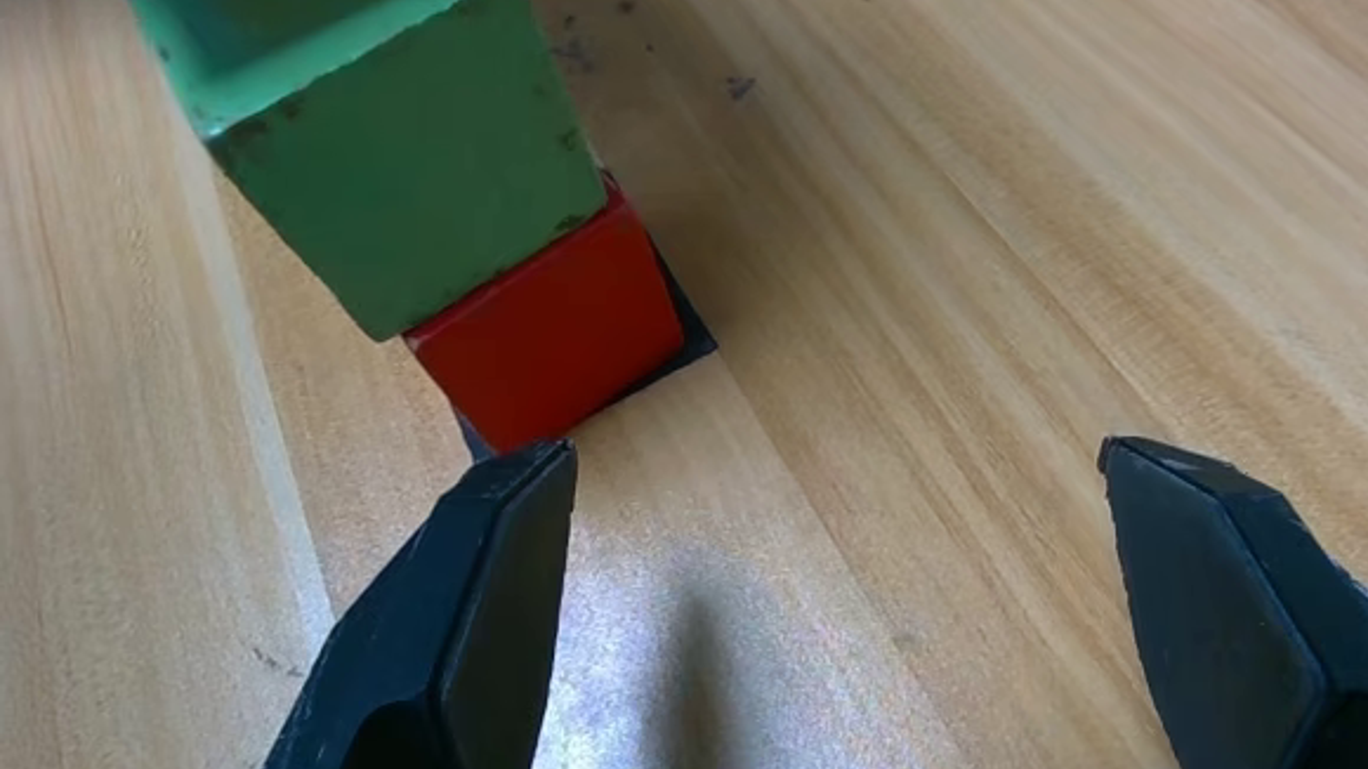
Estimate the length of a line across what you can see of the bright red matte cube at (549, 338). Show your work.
Real span ≈ 4.1 cm
Opposite edges: (461, 411), (656, 251)
Apparent span = √((656 - 461)² + (411 - 251)²) = 252 px
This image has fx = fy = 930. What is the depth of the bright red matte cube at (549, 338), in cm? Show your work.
Distance from the camera = focal length · real span / apparent span = 930 · 4.1 / 252 = 15.1 cm
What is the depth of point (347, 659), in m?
0.081
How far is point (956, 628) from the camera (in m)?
0.142
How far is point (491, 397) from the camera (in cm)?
15.3
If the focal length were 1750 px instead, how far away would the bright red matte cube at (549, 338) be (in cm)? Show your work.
Distance from the camera = focal length · real span / apparent span = 1750 · 4.1 / 252 = 28.5 cm
